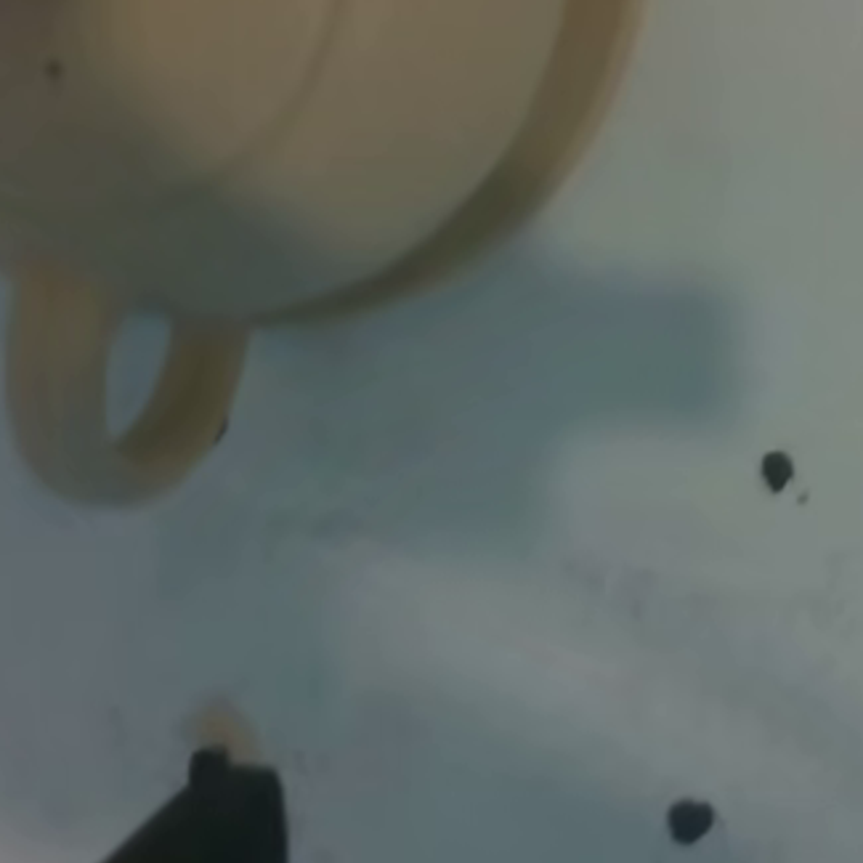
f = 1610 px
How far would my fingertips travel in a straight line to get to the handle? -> 5.7 inches
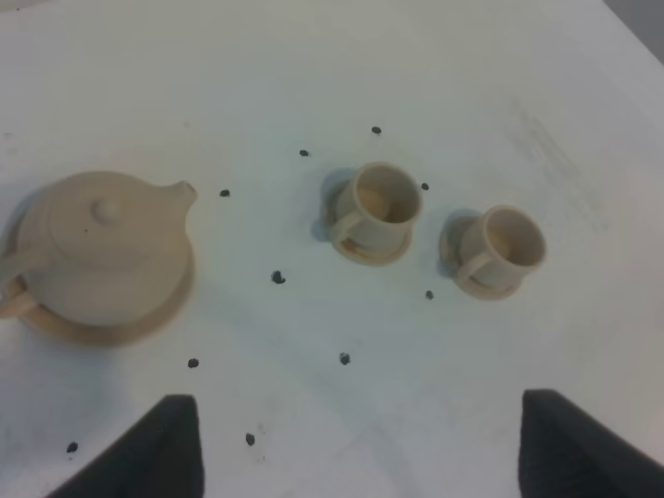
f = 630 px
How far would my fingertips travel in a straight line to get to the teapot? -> 10.0 inches
